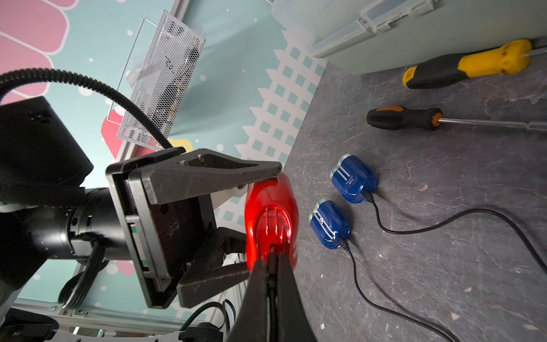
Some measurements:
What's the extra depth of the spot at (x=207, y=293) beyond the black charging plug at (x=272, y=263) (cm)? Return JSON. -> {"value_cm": 4.4}
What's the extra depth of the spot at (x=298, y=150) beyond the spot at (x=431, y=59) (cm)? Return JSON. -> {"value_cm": 30.5}
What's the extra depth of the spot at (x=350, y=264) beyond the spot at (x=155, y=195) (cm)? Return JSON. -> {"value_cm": 15.5}
